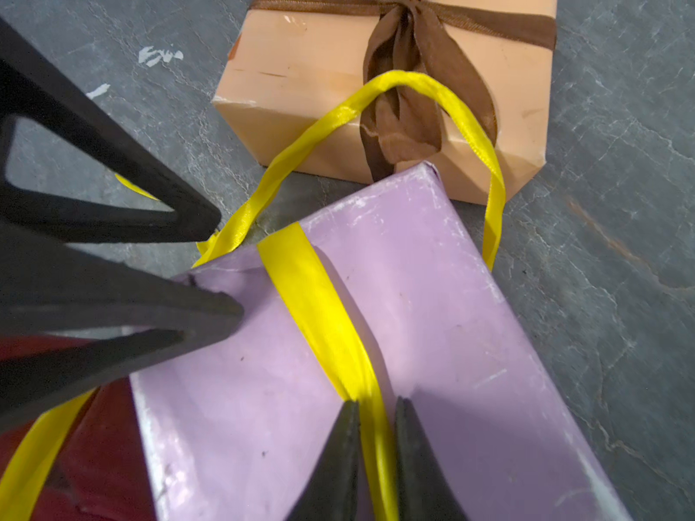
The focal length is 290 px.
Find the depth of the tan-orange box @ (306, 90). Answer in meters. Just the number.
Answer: 0.145
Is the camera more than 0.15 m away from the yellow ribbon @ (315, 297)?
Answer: No.
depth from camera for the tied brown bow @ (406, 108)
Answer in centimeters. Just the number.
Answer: 13.1
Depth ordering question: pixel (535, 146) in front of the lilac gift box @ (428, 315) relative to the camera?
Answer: No.
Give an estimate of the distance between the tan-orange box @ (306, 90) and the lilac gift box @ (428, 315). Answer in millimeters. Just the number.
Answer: 117
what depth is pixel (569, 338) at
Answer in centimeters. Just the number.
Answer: 16.1
